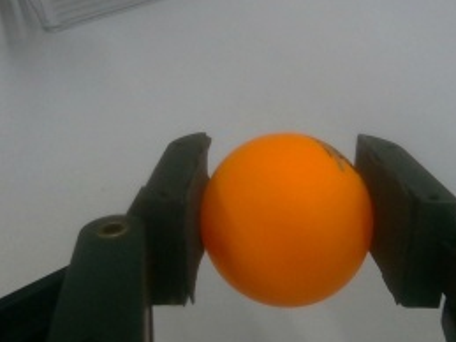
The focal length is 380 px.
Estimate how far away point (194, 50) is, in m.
0.261
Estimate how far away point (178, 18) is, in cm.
28.2
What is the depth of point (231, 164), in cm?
8.5
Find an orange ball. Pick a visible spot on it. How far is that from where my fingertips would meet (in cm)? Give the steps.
Where the fingertips would meet: at (276, 159), depth ≈ 11.2 cm
Orange ball: at (286, 214), depth ≈ 7.5 cm
Ahead = object depth − fingertip depth = 7.5 − 11.2 = -3.7 cm
Right of the fingertips ≈ -0.1 cm
Down from the fingertips ≈ 0.8 cm
Distance = √(ahead² + right² + down²) = √((-3.7)² + (-0.1)² + 0.8²) = 3.8 cm
